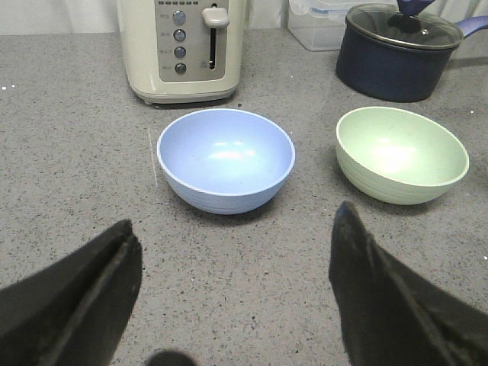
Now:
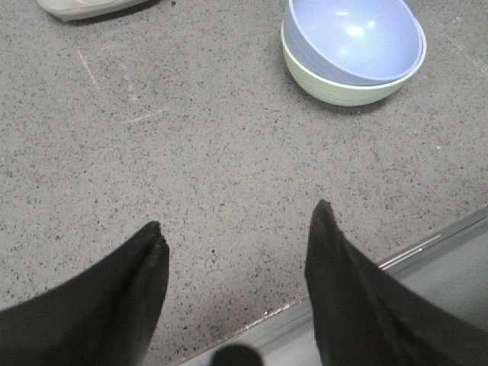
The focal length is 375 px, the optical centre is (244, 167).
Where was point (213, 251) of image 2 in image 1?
[253, 317]
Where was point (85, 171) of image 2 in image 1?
[140, 221]
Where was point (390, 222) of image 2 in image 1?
hidden
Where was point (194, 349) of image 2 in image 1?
out of view
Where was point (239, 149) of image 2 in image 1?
[287, 225]
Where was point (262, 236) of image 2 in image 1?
[305, 312]
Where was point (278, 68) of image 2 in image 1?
[327, 165]
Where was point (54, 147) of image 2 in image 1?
[117, 196]
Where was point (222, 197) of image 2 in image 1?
[267, 266]
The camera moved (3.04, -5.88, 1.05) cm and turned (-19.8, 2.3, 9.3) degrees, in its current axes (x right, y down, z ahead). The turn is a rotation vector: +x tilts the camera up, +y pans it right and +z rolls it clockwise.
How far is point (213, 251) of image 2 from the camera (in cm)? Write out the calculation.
Same point in image 1: (253, 317)
Lens distortion: small
With the camera's turn undone = (253, 317) rotated by (19.8, -2.3, -9.3) degrees = (250, 179)
Disparity in y = 179 − 251 = -72 px
Pixels from centre = 179 − 167 = 12 px
Depth = (focal length × move down − pixels from centre × move ahead) / disparity = (375 × (-5.88) − 12 × 1.05) / (-72) = (-2205 − 12.6) / (-72) = -2217.6 / (-72) = 30.8 cm
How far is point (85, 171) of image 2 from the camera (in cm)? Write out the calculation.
Same point in image 1: (140, 221)
Lens distortion: small
With the camera's turn undone = (140, 221) rotated by (19.8, -2.3, -9.3) degrees = (123, 108)
Disparity in y = 108 − 171 = -63 px
Pixels from centre = 108 − 167 = -59 px
Depth = (focal length × move down − pixels from centre × move ahead) / disparity = (375 × (-5.88) − (-59) × 1.05) / (-63) = (-2205 − (-61.95)) / (-63) = -2143.05 / (-63) = 34.0 cm
